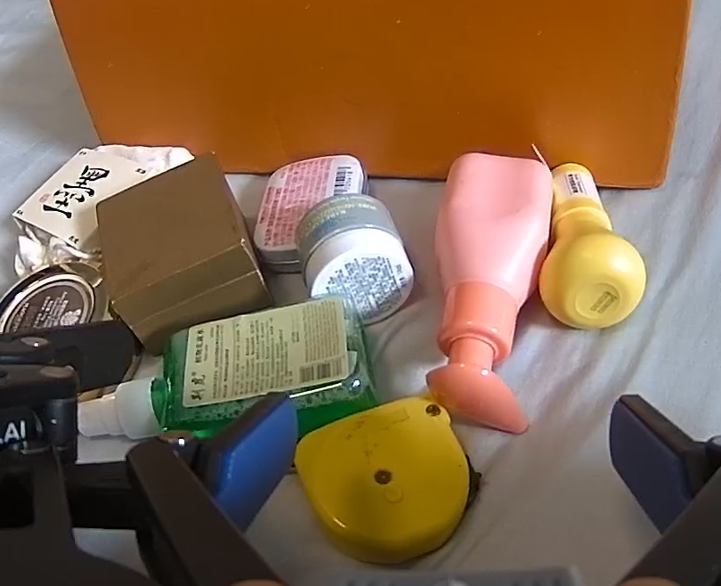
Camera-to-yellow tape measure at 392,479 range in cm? about 19.8 cm
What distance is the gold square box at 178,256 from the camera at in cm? about 24.5 cm
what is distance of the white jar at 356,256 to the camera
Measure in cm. about 23.4 cm
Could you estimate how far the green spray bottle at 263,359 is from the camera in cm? about 22.6 cm
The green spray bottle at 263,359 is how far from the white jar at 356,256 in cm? about 4.8 cm
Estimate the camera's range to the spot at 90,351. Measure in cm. about 17.3 cm
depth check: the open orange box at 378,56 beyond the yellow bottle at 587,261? yes
